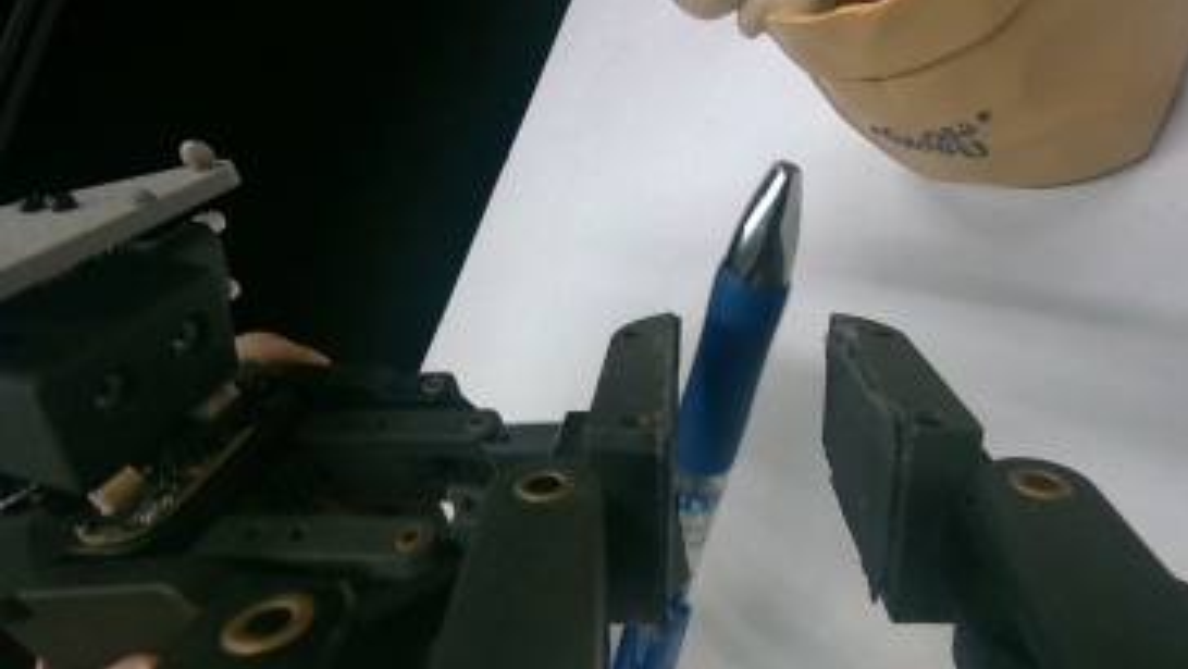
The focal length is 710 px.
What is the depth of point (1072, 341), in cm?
15.7
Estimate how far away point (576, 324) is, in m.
0.35
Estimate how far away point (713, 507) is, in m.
0.12
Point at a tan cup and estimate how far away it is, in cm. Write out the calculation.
Pixel: (1013, 73)
Opposite edges: (801, 65), (1186, 65)
Size in pixels = 1186 - 801 = 385 px
True size ≈ 7.9 cm
Depth = focal length × true size / size in pixels = 710 × 7.9 / 385 = 14.6 cm
